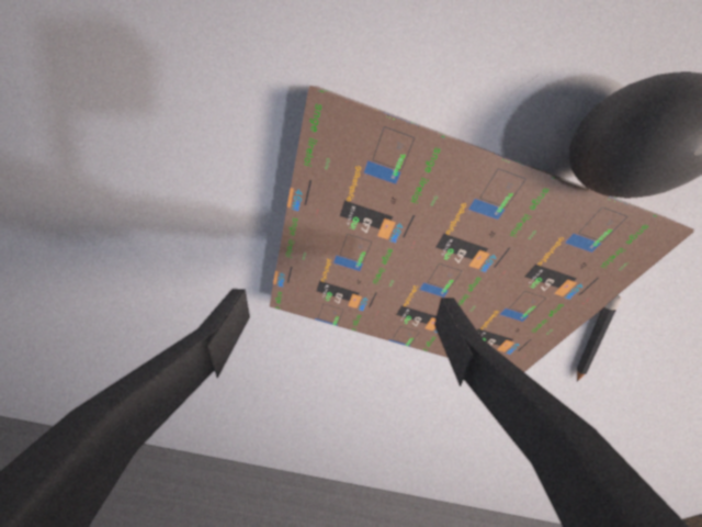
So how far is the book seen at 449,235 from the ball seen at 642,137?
Around 95 mm.
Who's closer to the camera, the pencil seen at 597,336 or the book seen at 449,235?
The book.
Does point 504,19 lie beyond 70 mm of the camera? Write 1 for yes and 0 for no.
1
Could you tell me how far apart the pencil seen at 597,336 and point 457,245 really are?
Around 175 mm.
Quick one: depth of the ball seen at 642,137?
Around 114 mm.
